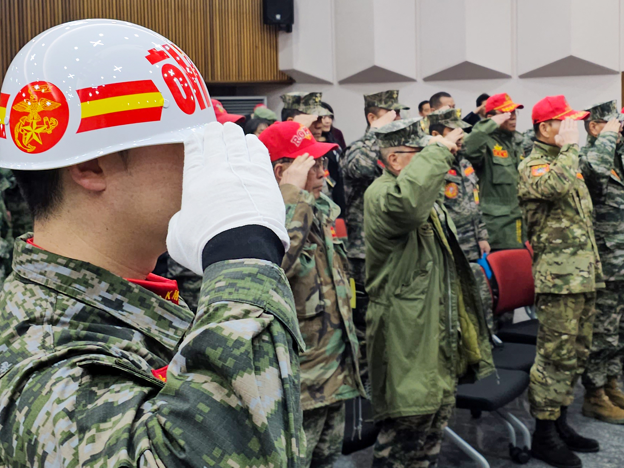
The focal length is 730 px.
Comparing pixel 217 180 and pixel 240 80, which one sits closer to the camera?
pixel 217 180

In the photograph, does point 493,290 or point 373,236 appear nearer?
point 373,236

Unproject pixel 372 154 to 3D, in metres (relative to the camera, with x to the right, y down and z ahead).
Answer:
(0.33, -0.43, 3.90)

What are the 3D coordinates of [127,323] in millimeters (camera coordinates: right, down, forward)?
(-206, 100, 822)

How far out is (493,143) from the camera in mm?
5277

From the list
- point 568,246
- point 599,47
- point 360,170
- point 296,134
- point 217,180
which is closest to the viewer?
point 217,180

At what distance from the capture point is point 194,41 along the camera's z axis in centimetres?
823

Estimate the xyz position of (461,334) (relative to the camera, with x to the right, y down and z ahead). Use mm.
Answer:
(584, 394, 2818)

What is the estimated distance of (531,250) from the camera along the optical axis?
410 cm

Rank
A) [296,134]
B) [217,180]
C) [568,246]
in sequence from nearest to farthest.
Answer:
[217,180], [296,134], [568,246]

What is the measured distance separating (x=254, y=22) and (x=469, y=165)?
444 cm

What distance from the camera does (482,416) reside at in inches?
149

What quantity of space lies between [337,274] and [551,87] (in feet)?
19.0

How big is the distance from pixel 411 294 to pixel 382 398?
0.40 meters

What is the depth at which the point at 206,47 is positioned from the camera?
27.3 ft

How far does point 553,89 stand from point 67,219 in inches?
290

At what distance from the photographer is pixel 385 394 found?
273 cm

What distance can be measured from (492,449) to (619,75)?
5.25 meters

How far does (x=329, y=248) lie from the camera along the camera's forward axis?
2.53 meters

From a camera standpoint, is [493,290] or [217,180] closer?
[217,180]

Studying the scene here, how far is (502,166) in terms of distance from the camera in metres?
5.28

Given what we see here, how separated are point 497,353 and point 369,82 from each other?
5395 millimetres

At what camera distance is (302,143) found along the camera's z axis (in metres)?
2.57
